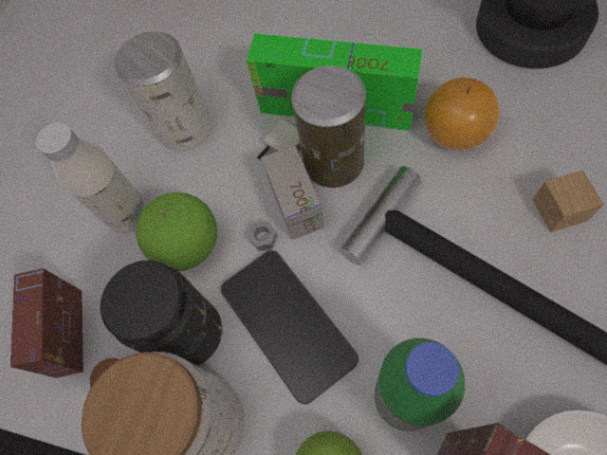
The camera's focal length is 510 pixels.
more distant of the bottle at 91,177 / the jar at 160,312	bottle
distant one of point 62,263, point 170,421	point 62,263
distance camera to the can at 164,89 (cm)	49.3
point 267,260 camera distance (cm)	51.8
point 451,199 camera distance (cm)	53.4
